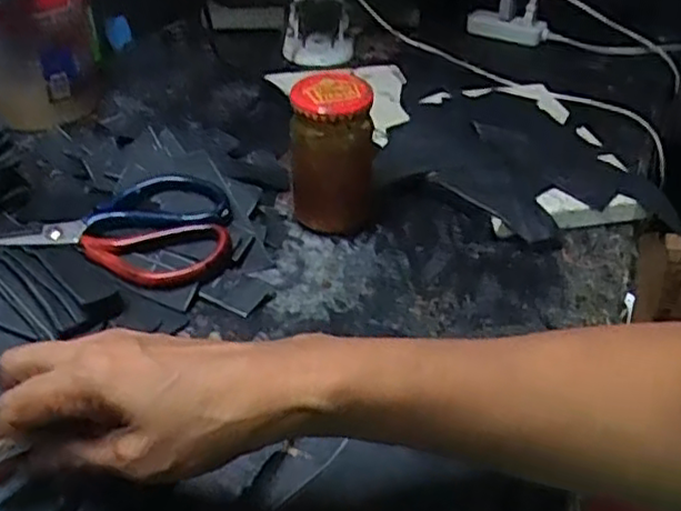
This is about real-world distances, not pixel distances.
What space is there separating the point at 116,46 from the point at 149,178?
379 millimetres

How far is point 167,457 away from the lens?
27.5 centimetres

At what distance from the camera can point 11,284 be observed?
0.448m

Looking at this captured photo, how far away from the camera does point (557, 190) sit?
55.8 cm

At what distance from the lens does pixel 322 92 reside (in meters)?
0.494

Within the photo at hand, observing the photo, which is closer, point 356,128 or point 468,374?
point 468,374

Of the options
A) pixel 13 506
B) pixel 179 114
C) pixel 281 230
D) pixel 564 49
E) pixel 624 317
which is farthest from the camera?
pixel 564 49

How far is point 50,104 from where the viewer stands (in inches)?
25.82

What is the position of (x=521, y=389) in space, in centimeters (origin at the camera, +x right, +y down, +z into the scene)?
(7.5, 5.6, 29.3)

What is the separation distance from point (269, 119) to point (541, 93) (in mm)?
270

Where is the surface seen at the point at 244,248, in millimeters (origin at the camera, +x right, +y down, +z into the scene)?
(-70, -5, 516)

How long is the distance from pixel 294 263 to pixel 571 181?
0.761ft

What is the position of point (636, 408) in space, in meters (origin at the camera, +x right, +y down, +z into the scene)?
(0.124, 0.064, 0.296)

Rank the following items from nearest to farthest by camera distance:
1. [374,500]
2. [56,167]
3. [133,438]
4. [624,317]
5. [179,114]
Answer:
[133,438]
[374,500]
[624,317]
[56,167]
[179,114]

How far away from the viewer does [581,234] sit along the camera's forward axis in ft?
1.795

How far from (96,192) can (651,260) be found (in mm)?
522

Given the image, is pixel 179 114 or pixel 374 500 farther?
pixel 179 114

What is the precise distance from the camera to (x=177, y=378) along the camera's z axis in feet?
0.919

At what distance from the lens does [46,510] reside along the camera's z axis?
0.313 metres

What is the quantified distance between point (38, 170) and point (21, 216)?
69 mm

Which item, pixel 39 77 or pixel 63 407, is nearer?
pixel 63 407

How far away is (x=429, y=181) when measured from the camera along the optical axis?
0.580 m

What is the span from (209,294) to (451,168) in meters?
0.228
